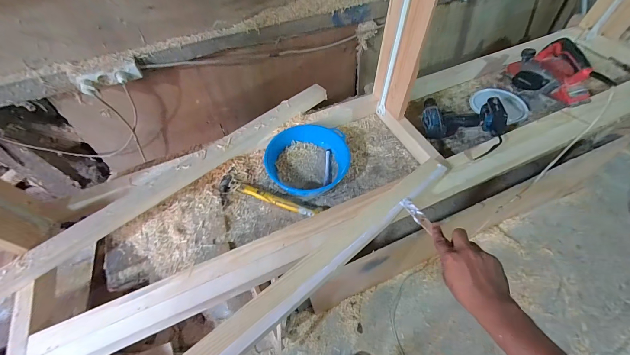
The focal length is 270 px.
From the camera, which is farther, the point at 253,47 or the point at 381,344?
the point at 381,344

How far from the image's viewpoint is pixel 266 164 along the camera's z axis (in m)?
0.737

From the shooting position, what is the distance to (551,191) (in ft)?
4.935

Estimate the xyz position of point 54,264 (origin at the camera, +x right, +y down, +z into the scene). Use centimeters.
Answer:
(-57.2, 19.0, 59.4)

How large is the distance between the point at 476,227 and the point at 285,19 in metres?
1.158

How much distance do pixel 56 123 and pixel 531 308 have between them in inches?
86.38

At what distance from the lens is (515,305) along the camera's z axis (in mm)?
385

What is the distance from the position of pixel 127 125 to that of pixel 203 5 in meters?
0.507

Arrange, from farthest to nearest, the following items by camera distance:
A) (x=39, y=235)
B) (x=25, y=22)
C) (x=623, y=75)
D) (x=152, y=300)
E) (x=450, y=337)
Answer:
(x=450, y=337) > (x=623, y=75) > (x=25, y=22) > (x=39, y=235) > (x=152, y=300)

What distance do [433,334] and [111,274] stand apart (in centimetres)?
128.4

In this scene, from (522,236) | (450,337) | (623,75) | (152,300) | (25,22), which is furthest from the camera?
(522,236)

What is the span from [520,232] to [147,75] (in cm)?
191.8

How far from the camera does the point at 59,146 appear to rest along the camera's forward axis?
3.690ft

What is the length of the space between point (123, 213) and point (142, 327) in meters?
0.258

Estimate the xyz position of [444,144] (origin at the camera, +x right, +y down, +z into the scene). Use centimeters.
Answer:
(39.3, -9.9, 82.5)

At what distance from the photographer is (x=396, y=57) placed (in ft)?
2.350

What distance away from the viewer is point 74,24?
0.797 m

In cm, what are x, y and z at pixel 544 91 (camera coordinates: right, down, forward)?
(74.3, -28.0, 87.9)

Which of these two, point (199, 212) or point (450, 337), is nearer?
point (199, 212)

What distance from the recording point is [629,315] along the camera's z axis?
4.078 feet

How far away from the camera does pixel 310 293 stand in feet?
1.498

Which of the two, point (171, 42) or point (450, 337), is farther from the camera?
point (450, 337)

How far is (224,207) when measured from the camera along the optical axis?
2.334 feet
